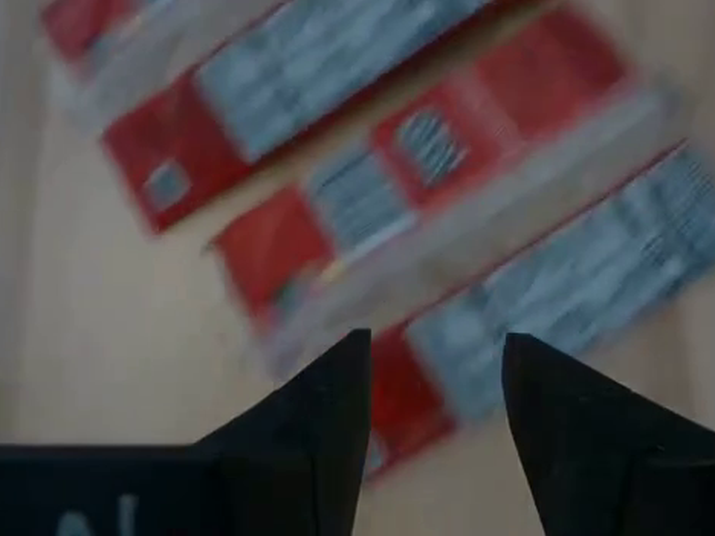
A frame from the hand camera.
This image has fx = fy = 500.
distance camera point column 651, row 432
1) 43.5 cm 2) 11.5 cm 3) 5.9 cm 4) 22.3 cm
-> 3
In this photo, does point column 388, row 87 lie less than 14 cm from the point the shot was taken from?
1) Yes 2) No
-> 2
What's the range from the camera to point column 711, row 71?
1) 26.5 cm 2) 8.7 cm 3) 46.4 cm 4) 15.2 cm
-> 4
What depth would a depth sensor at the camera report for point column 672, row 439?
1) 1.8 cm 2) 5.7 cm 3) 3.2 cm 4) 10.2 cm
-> 2
